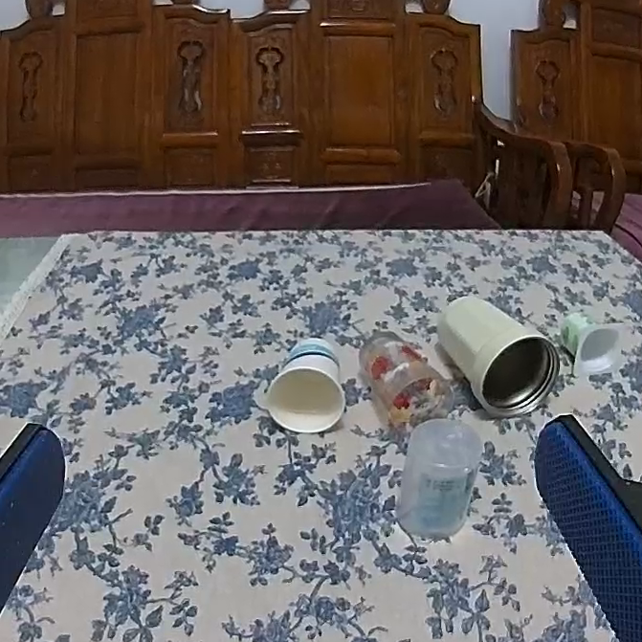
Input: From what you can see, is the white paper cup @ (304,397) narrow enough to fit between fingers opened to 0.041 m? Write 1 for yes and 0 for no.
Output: 0
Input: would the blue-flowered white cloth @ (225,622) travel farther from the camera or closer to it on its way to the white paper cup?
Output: farther
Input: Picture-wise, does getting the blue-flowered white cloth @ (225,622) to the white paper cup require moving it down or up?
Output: up
